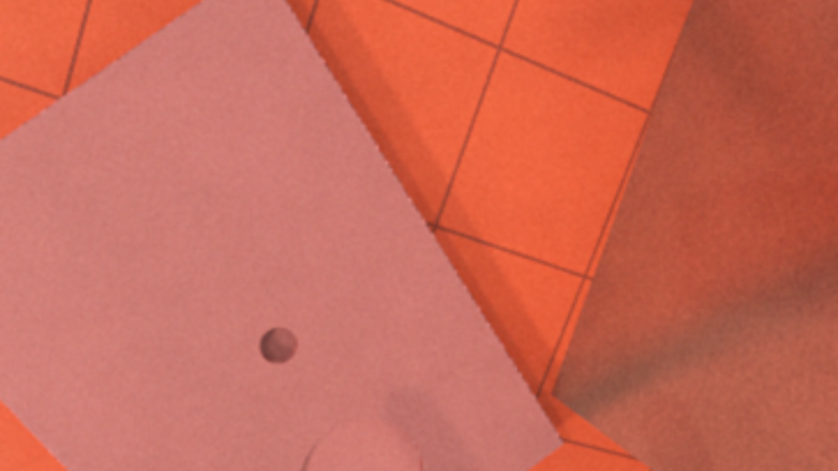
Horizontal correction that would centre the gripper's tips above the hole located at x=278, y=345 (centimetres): 1.0
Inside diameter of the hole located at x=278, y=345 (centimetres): 1.1
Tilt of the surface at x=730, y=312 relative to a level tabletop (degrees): 90
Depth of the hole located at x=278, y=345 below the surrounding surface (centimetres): 0.5
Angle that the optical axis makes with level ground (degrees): 70
